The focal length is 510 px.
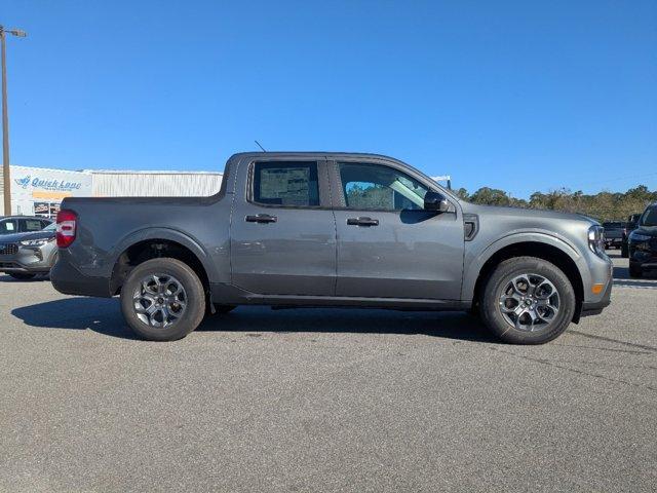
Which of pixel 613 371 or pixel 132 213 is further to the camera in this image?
pixel 132 213

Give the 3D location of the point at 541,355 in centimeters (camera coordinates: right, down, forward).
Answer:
(195, 100, 465)

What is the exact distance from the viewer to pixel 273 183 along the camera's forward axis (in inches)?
209

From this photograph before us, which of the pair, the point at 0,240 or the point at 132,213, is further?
the point at 0,240

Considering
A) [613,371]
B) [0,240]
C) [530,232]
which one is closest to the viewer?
[613,371]

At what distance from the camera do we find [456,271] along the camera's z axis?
5000 millimetres

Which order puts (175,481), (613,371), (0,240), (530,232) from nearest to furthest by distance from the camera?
(175,481), (613,371), (530,232), (0,240)

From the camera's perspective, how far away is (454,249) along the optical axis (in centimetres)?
500

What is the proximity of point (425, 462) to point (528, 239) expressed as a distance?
2.94m

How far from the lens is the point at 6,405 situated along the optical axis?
139 inches

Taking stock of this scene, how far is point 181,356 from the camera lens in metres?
4.64

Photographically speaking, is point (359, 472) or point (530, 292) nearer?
point (359, 472)

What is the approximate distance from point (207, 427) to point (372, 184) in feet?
9.85

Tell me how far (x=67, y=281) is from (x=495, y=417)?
4370 millimetres

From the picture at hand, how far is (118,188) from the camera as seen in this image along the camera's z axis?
3353cm

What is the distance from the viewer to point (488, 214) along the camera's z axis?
507cm

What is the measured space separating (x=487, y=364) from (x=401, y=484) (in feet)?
7.01

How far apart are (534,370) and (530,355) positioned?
439 millimetres

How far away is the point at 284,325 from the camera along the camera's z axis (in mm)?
5977

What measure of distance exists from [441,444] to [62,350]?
3767 millimetres

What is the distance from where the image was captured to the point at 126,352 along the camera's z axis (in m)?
4.80

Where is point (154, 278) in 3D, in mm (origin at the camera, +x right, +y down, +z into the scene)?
(-1776, 330, 5180)

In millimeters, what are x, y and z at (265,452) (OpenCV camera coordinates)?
(-353, 1152, 2842)
